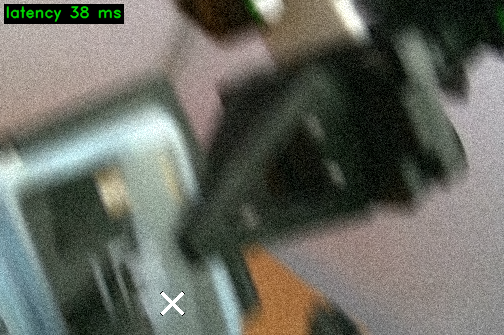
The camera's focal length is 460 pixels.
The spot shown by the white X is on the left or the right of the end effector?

left

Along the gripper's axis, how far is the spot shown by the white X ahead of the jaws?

~4.7 cm

